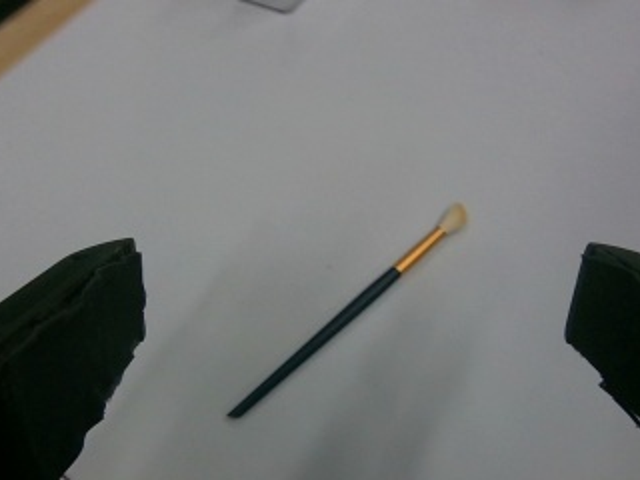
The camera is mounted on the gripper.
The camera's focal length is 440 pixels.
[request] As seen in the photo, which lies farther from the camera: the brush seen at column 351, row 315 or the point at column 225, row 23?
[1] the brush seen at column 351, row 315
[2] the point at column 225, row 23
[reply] 2
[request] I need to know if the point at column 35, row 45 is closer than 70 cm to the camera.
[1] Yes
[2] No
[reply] 1
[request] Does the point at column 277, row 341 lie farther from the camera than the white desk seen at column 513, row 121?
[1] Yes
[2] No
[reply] 2
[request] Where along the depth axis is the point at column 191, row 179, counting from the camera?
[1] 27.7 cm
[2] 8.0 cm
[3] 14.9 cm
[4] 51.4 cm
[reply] 1
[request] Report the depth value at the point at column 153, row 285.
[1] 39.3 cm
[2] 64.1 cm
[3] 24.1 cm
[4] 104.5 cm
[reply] 3
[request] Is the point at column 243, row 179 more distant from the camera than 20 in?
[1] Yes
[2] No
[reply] 2
